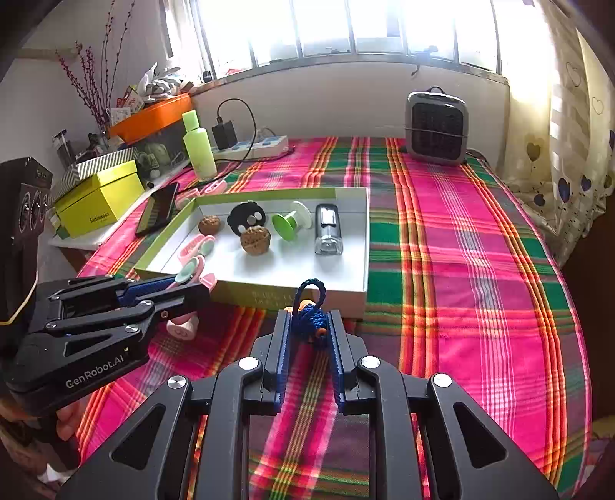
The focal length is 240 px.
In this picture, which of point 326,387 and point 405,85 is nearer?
point 326,387

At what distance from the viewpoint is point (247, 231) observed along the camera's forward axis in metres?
0.235

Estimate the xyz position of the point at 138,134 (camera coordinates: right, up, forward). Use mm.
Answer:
(-470, 347, 476)

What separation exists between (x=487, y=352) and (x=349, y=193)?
0.215 metres

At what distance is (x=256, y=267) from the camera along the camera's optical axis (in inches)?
9.29

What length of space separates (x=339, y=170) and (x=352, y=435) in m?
0.365

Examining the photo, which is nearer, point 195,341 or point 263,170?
point 195,341

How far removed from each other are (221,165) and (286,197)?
12.22 inches

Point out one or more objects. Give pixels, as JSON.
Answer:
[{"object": "blue knotted cord", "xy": [309, 319]}]

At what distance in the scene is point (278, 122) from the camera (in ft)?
1.959

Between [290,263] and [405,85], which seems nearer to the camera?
[290,263]

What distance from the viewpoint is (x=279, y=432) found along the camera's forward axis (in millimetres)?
125

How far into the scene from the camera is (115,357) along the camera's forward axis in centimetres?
7.0

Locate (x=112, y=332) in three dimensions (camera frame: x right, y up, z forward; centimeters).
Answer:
(-8.7, -3.3, 7.6)

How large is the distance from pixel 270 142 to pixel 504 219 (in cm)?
47.2

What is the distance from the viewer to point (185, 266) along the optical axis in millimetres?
152

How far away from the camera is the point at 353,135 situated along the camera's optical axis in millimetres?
575

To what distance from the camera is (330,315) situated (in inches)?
4.47
